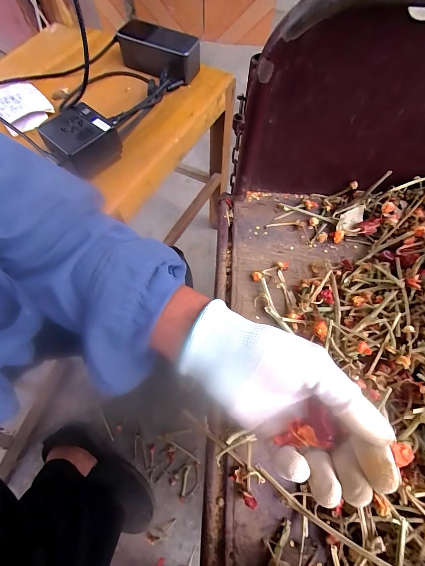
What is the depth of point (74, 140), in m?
0.363
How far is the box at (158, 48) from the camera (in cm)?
46.7
